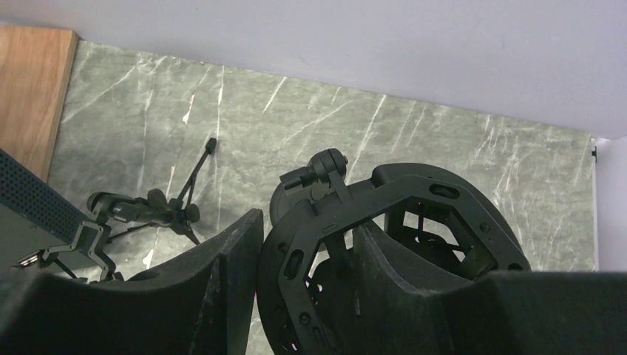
The distance between the camera and the spot at pixel (495, 95) comes out to 0.438 m.
The estimated depth of the spot at pixel (24, 171) from the camera is 0.281 m.
Along the camera's viewing axis, the spot at pixel (390, 250) is 0.094 m out.
The real-world distance between the spot at pixel (24, 171) and the spot at pixel (540, 178) is approximately 0.615 m.
The range from the camera to the spot at pixel (555, 260) is 0.443 m.
